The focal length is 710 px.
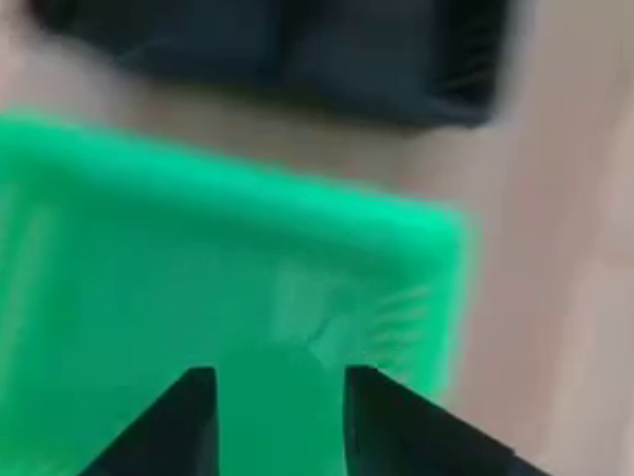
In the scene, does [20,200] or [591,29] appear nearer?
[20,200]

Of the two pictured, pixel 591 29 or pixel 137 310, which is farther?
pixel 591 29

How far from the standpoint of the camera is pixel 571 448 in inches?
12.46

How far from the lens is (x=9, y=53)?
0.33m

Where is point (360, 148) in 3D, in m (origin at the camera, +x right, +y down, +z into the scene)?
(0.018, -0.041, 0.336)

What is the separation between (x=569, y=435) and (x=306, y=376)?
4.72 inches

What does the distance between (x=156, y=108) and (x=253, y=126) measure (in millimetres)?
46

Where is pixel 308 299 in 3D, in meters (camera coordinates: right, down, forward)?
(-0.005, 0.025, 0.293)

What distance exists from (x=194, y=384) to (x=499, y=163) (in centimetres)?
26.9

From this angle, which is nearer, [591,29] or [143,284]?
[143,284]

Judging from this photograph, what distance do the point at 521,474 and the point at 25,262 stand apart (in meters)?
0.22

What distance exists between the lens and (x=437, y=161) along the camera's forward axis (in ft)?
1.11

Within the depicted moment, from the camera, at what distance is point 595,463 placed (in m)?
0.32

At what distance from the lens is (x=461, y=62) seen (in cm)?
27.3

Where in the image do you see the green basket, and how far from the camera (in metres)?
(174, 323), 0.286 metres

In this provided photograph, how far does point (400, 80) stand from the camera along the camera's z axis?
29.5 centimetres

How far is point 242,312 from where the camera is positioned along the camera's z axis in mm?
290

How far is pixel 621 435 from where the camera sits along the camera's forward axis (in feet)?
1.05
